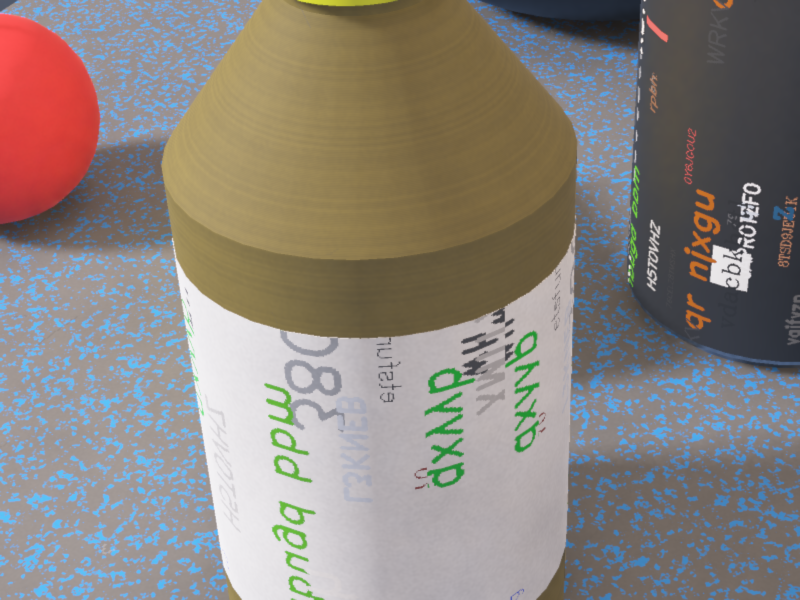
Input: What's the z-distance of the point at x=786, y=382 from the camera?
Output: approximately 35.4 centimeters
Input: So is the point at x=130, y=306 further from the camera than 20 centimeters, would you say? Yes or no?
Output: yes
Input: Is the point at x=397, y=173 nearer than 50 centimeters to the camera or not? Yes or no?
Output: yes
